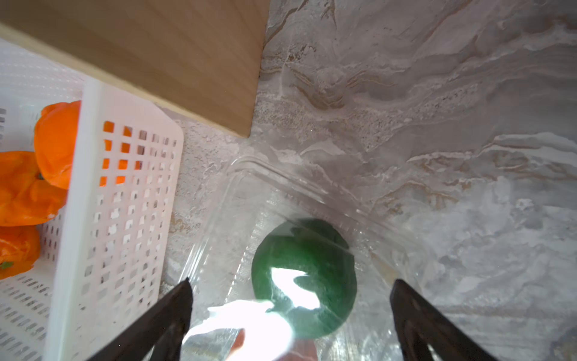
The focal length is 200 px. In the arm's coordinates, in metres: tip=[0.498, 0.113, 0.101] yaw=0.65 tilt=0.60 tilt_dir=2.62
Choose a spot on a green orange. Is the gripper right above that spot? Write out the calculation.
Green orange: pixel (328, 250)
Going straight down, the gripper lands at: (300, 273)
Offset right in the image ≈ 0.015 m
Offset up in the image ≈ 0.012 m
Image right, in the arm's axes = (cos(yaw), sin(yaw)) = (cos(0.65), sin(0.65)) = (0.796, 0.605)
Image up, in the arm's axes = (-sin(yaw), cos(yaw)) = (-0.605, 0.796)
Move = offset right * image right + offset up * image up = 0.015 * (0.796, 0.605) + 0.012 * (-0.605, 0.796) = (0.005, 0.019) m
Target = tip + move = (0.498, 0.113) + (0.005, 0.019) = (0.503, 0.132) m
Distance to move = sqrt(0.005^2 + 0.019^2) = 0.01965 m
Lined up (within 0.02 m)? 0.01965 < 0.02, so yes
